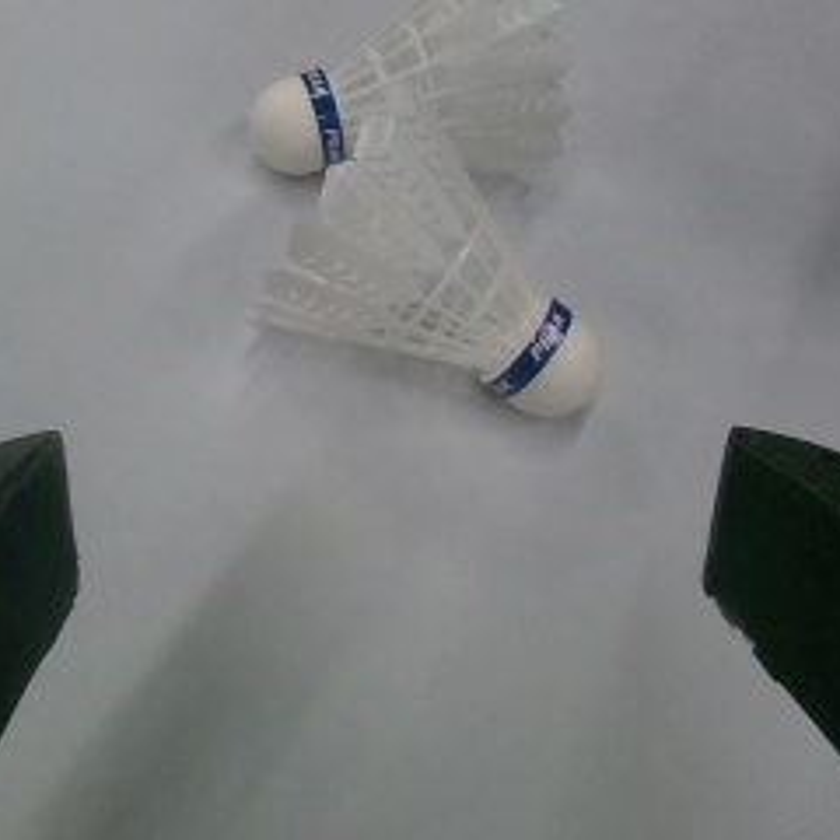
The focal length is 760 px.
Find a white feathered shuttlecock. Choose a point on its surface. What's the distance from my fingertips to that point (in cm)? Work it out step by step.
Where the fingertips would meet: pixel (380, 470), depth ≈ 11.4 cm
White feathered shuttlecock: pixel (470, 50), depth ≈ 19.3 cm
Forward = object depth − fingertip depth = 19.3 − 11.4 = 7.9 cm
Right of the fingertips ≈ 3.0 cm
Down from the fingertips ≈ -10.2 cm
Total distance = √(forward² + right² + down²) = √(7.9² + 3.0² + (-10.2)²) = 13.2 cm
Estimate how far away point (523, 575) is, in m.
0.166
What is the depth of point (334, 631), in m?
0.153
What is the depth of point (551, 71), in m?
0.190
